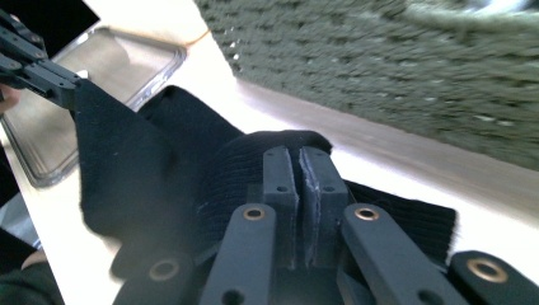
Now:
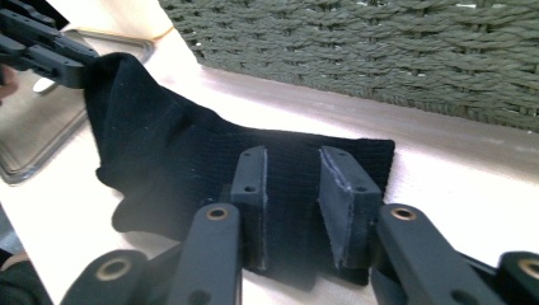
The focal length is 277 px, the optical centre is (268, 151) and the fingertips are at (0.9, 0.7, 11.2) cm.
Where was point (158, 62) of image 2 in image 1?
[189, 72]
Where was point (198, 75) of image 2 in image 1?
[235, 90]
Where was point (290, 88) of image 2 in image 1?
[332, 114]
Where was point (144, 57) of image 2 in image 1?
[176, 64]
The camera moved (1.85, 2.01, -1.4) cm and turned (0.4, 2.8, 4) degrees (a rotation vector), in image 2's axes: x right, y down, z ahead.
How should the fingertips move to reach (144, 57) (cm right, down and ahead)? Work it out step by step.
Match in image 1: (176, 64)
Lens distortion: small
With the camera's turn undone = (176, 64) rotated by (-0.4, -2.8, -4) degrees = (155, 72)
Parallax in y = 72 − 57 = 15 px
Pixels from centre = 72 − 151 = -79 px
Depth = (focal length × move down − pixels from centre × move ahead) ÷ parallax = (277 × 2.01 − (-79) × (-1.4)) ÷ 15 = (556.77 − 110.6) ÷ 15 = 446.17 ÷ 15 = 29.7 cm
Right of the camera ≈ -13.5 cm
Down from the camera ≈ -10.1 cm
Offset = (right, down, depth) − fingertips = (-13.5, -10.1, 29.7) − (0.9, 0.7, 11.2) = (-14.4, -10.8, 18.5) cm
Would the fingertips close on that exact spot? no
